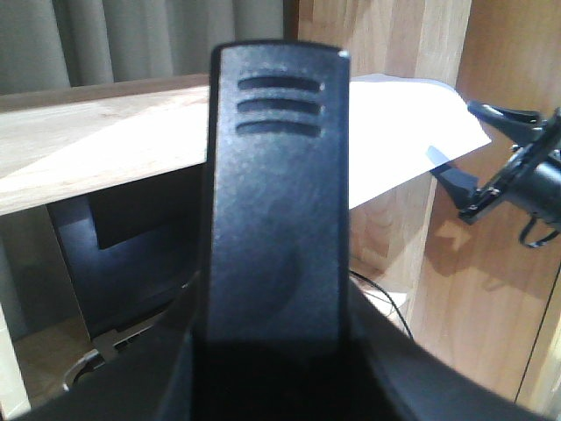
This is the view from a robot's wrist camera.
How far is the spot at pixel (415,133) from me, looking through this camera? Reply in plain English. From the viewpoint of this photo, the spot at pixel (415,133) is 0.491 meters away.
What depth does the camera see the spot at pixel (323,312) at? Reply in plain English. In camera coordinates, the spot at pixel (323,312) has a depth of 0.083 meters.
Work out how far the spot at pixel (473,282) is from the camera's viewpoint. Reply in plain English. The distance from the camera to the spot at pixel (473,282) comes out to 0.787 meters.
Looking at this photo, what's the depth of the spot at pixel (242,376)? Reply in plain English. The estimated depth of the spot at pixel (242,376) from the camera is 0.072 meters.
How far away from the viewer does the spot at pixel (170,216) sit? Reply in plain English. The camera sees the spot at pixel (170,216) at a depth of 0.663 meters.
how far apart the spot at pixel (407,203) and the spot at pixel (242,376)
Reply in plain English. distance from the spot at pixel (407,203) to the spot at pixel (242,376) is roughly 0.666 meters
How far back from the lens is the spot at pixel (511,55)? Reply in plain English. The depth of the spot at pixel (511,55) is 0.645 meters.
